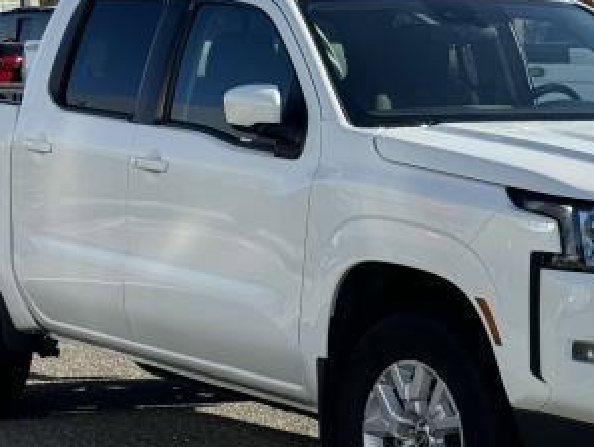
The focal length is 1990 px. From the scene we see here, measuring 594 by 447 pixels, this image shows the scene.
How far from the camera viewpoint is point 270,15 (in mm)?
7125

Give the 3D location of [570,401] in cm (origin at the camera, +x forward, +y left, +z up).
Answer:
(570, -79, -51)

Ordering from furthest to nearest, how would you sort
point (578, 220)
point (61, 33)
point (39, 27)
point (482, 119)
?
point (39, 27)
point (61, 33)
point (482, 119)
point (578, 220)

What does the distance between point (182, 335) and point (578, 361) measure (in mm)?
2049

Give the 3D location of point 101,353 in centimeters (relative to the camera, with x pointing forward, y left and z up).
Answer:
(1090, 106, -71)

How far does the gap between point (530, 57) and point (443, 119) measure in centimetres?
77

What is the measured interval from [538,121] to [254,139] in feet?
3.24

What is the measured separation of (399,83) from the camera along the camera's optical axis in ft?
22.7

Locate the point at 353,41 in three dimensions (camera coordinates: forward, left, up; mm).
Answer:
(7016, -199, 642)

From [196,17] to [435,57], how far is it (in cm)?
100

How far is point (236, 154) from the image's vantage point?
7.01m

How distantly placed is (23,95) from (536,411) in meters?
3.44

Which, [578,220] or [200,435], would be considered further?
[200,435]

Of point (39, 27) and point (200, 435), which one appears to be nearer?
point (200, 435)

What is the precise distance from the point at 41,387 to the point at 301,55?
348 cm

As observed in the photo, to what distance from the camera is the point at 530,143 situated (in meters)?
6.27

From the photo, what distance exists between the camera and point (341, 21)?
23.3 ft

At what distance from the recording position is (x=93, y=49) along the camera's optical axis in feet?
26.6

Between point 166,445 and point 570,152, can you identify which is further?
point 166,445

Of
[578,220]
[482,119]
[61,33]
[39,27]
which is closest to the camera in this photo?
[578,220]

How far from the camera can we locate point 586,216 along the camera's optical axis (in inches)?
225

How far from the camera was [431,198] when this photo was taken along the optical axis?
6085 mm

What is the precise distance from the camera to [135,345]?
7.66 metres
